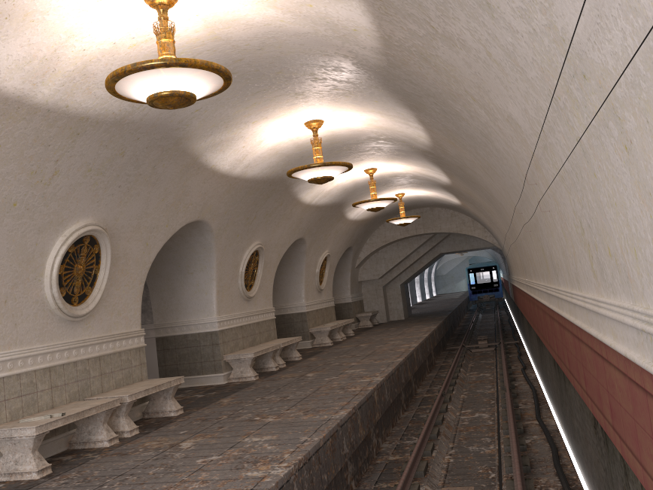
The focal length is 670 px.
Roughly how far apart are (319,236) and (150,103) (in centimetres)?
1296

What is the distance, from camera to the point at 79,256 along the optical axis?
26.4ft

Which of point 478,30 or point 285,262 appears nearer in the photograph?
point 478,30

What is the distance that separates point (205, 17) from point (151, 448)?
177 inches

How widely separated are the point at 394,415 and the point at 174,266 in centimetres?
481

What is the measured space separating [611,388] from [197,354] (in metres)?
9.40

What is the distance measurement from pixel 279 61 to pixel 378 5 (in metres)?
2.64

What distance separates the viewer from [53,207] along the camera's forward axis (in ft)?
24.0

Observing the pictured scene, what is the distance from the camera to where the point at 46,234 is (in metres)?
7.39

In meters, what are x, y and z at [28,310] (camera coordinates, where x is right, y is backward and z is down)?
(-3.29, -7.31, 0.72)

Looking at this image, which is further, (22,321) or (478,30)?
(22,321)

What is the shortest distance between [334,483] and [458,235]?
1949 centimetres

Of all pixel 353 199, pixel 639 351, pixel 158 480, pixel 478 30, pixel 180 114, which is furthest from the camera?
pixel 353 199

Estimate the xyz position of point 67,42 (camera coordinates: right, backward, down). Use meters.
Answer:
(-2.22, -5.66, -1.73)

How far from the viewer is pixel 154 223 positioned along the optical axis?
9563mm

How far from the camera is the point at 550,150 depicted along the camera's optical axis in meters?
3.90

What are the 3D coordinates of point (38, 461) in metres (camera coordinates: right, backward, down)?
(-2.80, -6.47, 2.10)

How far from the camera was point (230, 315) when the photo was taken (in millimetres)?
12914

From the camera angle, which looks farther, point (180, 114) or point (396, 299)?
point (396, 299)

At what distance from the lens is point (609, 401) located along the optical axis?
4117 millimetres

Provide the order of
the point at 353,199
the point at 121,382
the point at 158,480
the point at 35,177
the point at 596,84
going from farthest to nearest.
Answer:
the point at 353,199
the point at 121,382
the point at 35,177
the point at 158,480
the point at 596,84

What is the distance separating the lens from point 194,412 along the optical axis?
367 inches

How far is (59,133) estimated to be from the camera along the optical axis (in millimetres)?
6694
